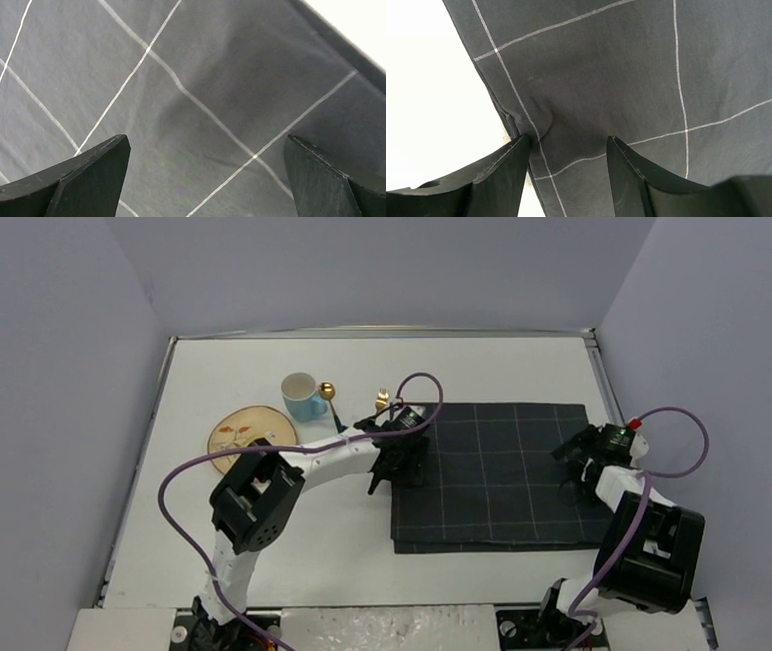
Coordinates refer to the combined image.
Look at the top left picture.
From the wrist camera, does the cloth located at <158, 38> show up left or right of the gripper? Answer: left
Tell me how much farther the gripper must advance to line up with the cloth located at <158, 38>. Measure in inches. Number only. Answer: 2.0
